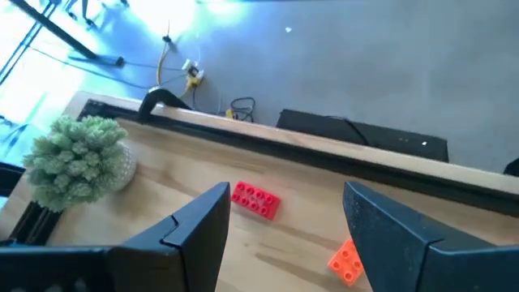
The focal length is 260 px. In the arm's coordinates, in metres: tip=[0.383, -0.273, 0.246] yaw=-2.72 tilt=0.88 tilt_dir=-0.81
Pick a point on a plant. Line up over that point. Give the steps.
Plant: pixel (73, 162)
Where the gripper would land: (351, 246)
Gap right in the image ≈ -0.347 m
Gap up in the image ≈ 0.110 m
Image right, in the arm's axes = (cos(yaw), sin(yaw)) = (cos(-2.72), sin(-2.72)) = (-0.912, -0.409)
Image up, in the arm's axes = (-sin(yaw), cos(yaw)) = (0.409, -0.912)
Move = gap right · image right + gap up · image up = -0.347 · (-0.912, -0.409) + 0.110 · (0.409, -0.912) = (0.361, 0.042) m
Goal = tip + move = (0.383, -0.273) + (0.361, 0.042) = (0.744, -0.231) m
Length of the move = √(0.361² + 0.042²) = 0.363 m
Lined up before the move (within 0.02 m)? 0.363 ≥ 0.02, so no
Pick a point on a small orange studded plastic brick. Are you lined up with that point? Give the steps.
Small orange studded plastic brick: pixel (345, 264)
Where the gripper would land: (351, 246)
Gap right in the image ≈ -0.007 m
Gap up in the image ≈ -0.021 m
Image right, in the arm's axes = (cos(yaw), sin(yaw)) = (cos(-2.72), sin(-2.72)) = (-0.912, -0.409)
Image up, in the arm's axes = (-sin(yaw), cos(yaw)) = (0.409, -0.912)
Move = gap right · image right + gap up · image up = -0.007 · (-0.912, -0.409) + (-0.021) · (0.409, -0.912) = (-0.002, 0.022) m
Goal = tip + move = (0.383, -0.273) + (-0.002, 0.022) = (0.381, -0.251) m
Length of the move = √((-0.002)² + 0.022²) = 0.022 m
Lined up (within 0.02 m)? 0.022 ≥ 0.02, so no
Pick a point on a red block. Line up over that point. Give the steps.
Red block: pixel (253, 198)
Where the gripper would land: (351, 246)
Gap right in the image ≈ -0.120 m
Gap up in the image ≈ 0.065 m
Image right, in the arm's axes = (cos(yaw), sin(yaw)) = (cos(-2.72), sin(-2.72)) = (-0.912, -0.409)
Image up, in the arm's axes = (-sin(yaw), cos(yaw)) = (0.409, -0.912)
Move = gap right · image right + gap up · image up = -0.120 · (-0.912, -0.409) + 0.065 · (0.409, -0.912) = (0.136, -0.010) m
Goal = tip + move = (0.383, -0.273) + (0.136, -0.010) = (0.519, -0.283) m
Length of the move = √(0.136² + (-0.010)²) = 0.136 m
Lined up before the move (within 0.02 m)? 0.136 ≥ 0.02, so no
